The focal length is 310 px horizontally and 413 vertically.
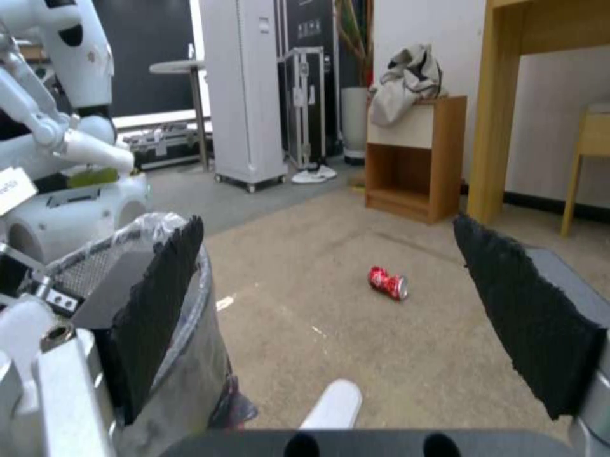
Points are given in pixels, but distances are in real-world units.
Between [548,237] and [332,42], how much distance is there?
6.765ft

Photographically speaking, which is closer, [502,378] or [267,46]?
[502,378]

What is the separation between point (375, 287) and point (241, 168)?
1390 millimetres

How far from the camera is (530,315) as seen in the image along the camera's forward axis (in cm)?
8.6

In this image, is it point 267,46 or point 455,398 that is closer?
point 455,398

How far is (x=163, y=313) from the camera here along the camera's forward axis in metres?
0.094

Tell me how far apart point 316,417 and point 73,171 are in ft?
4.925

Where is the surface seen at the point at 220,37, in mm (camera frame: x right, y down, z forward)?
(-573, -973, 2075)

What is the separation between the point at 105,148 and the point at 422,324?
4.437ft

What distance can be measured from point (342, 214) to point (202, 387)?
145.4cm

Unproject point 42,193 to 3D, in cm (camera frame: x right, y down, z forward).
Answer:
(-117.8, -12.3, 137.8)

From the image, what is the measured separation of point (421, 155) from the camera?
1703mm

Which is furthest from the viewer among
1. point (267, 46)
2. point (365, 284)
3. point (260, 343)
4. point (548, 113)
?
point (267, 46)

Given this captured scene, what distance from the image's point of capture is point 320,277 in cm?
113.6

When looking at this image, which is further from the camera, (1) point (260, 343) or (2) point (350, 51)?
(2) point (350, 51)

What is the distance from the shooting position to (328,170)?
2.306 meters

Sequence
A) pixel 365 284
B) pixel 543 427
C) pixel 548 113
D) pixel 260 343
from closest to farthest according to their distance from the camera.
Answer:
pixel 543 427 → pixel 260 343 → pixel 365 284 → pixel 548 113

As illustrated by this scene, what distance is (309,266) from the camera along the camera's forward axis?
1.206m

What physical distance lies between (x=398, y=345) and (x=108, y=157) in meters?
1.293

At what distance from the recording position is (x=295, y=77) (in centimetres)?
241.0

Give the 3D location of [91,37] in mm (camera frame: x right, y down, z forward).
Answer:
(-914, -618, 1308)

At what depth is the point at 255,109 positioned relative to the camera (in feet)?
6.744

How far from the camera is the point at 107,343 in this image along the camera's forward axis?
7.1 centimetres
